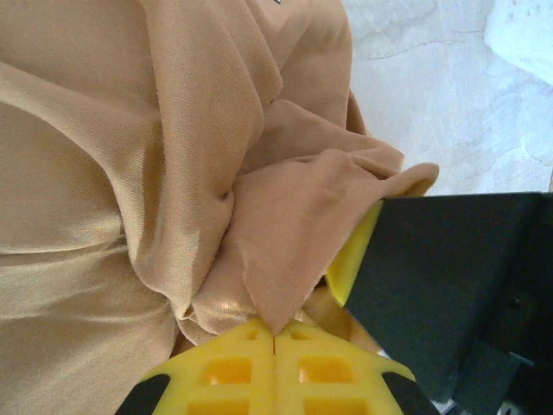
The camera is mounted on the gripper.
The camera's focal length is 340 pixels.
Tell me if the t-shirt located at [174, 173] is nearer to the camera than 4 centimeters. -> nope
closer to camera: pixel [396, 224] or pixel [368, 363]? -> pixel [368, 363]
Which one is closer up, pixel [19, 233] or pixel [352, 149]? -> pixel [19, 233]
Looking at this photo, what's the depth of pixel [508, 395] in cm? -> around 7.8 centimeters
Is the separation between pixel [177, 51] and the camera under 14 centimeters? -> yep
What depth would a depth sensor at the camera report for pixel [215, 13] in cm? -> around 8.2 centimeters
